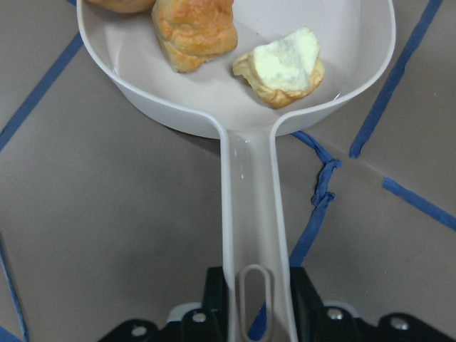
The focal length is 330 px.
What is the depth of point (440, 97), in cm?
27.7
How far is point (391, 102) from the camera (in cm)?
27.4
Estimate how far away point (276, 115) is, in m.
0.25
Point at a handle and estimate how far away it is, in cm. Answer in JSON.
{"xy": [252, 211], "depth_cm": 16.0}
